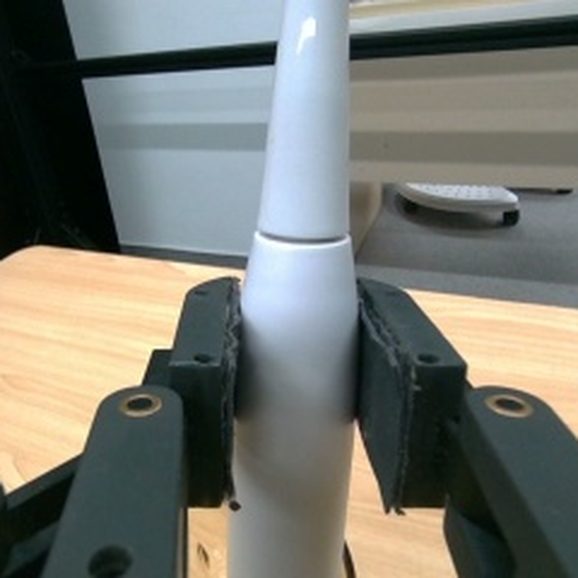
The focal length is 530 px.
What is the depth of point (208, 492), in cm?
8.0
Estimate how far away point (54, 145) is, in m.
1.459
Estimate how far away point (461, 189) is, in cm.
169.7
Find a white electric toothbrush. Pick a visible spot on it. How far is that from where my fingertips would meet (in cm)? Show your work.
Where the fingertips would meet: pixel (288, 319), depth ≈ 11.2 cm
White electric toothbrush: pixel (299, 297), depth ≈ 8.9 cm
Ahead = object depth − fingertip depth = 8.9 − 11.2 = -2.3 cm
Right of the fingertips ≈ 0.0 cm
Down from the fingertips ≈ -0.5 cm
Straight-line distance = √(ahead² + right² + down²) = √((-2.3)² + 0.0² + (-0.5)²) = 2.4 cm
